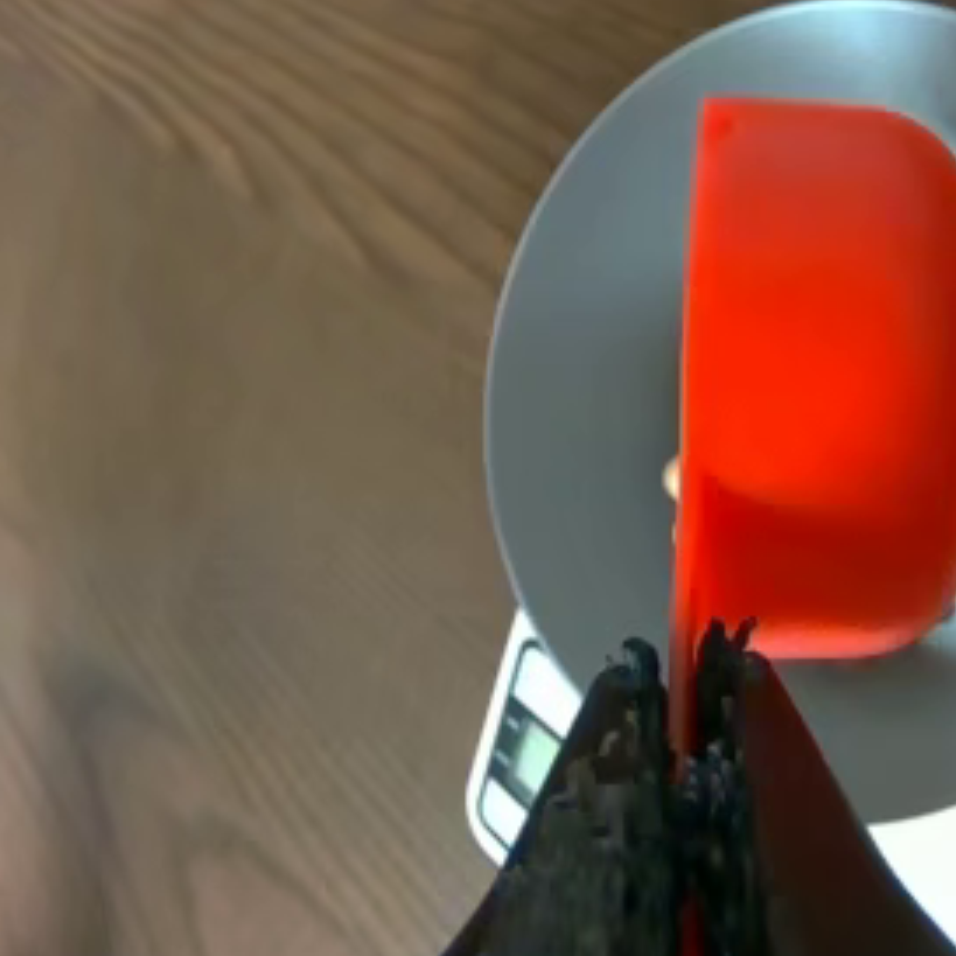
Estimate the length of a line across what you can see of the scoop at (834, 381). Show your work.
Actual size: about 5.5 cm
Endpoints: (824, 655), (846, 106)
Size in the image = sqrt((846 - 824)^2 + (655 - 106)^2) = 549 px
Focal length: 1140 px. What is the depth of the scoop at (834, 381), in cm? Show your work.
Depth = focal length * actual size / size in the image = 1140 * 5.5 / 549 = 11.4 cm
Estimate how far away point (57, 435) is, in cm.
47.8
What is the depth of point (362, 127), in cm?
37.0
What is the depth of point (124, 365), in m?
0.450
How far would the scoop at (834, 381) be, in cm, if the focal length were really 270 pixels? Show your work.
Depth = focal length * actual size / size in the image = 270 * 5.5 / 549 = 2.7 cm
